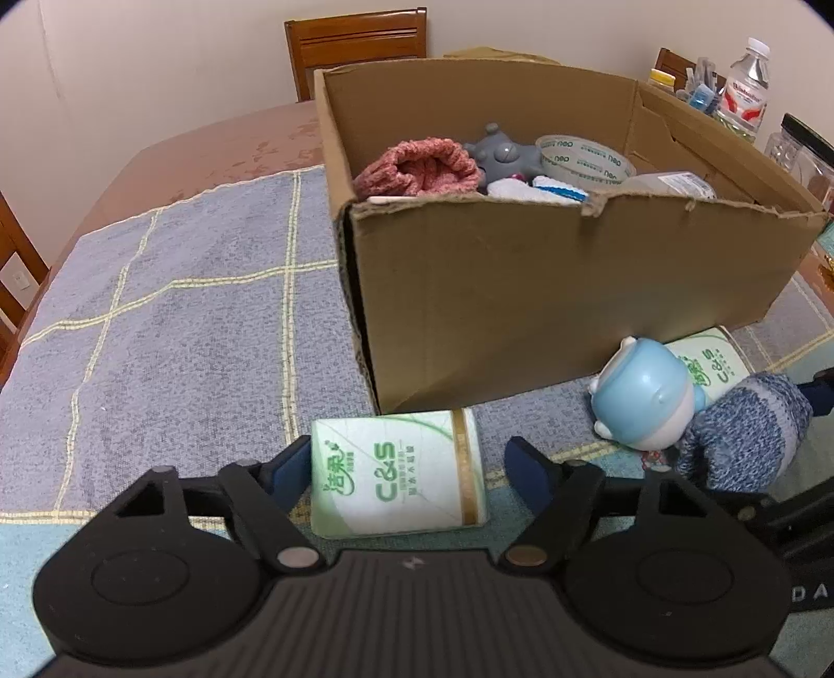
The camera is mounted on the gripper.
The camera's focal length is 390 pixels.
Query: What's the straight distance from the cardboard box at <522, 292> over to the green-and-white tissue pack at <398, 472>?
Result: Around 75 millimeters
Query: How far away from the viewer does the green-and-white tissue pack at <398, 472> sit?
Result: Around 134 millimeters
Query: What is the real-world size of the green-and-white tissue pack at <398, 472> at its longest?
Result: Around 62 millimeters
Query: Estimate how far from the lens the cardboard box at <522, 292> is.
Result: Around 114 millimeters
